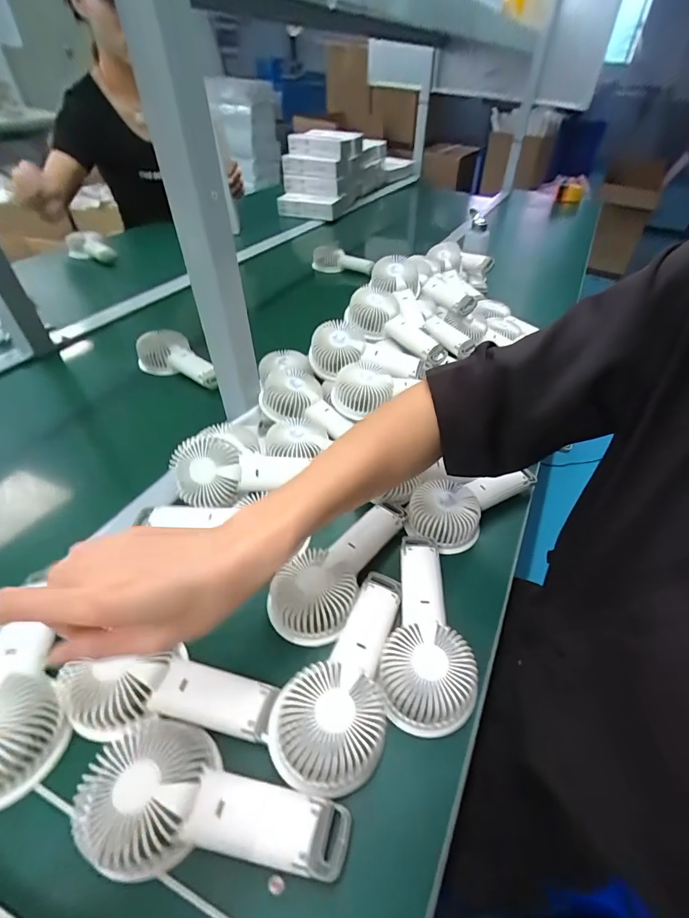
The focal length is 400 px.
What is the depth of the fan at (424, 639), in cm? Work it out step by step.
Edges: (433, 545), (406, 733)
True size ≈ 18.0 cm
Size in the image = √((433 − 406)² + (733 − 545)²) = 190 px
Depth = focal length × true size ÷ size in the image = 400 × 18.0 ÷ 190 = 37.9 cm
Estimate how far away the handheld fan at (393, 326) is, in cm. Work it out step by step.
Edges: (356, 290), (439, 364)
True size ≈ 18.1 cm
Size in the image = √((439 − 356)² + (364 − 290)²) = 111 px
Depth = focal length × true size ÷ size in the image = 400 × 18.1 ÷ 111 = 65.2 cm
